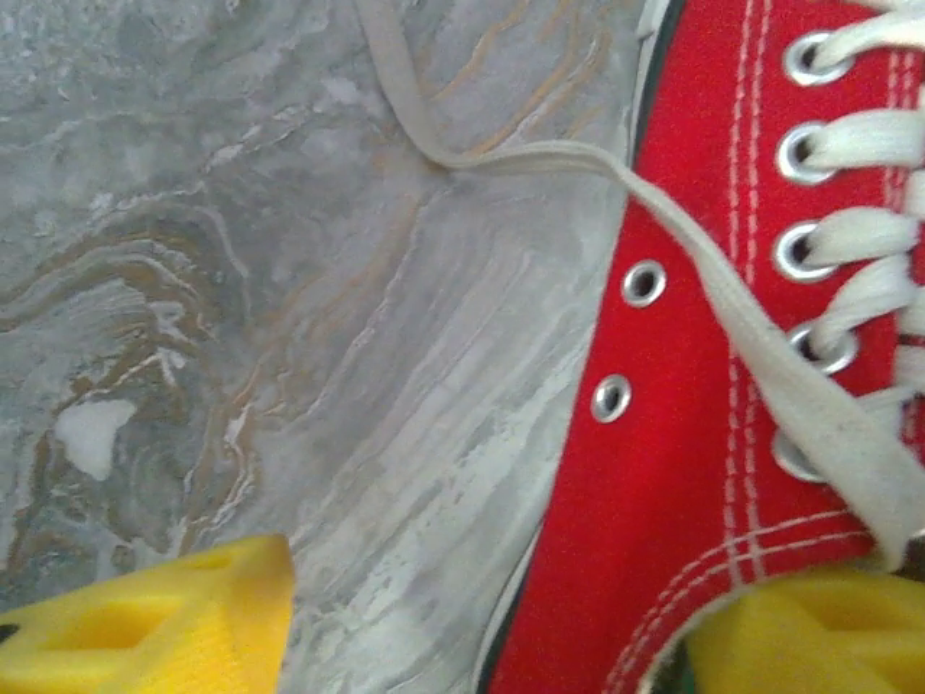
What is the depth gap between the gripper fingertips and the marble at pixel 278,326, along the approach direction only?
57 mm.
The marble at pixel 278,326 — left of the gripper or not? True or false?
True.
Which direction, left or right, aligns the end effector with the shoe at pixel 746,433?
Right.
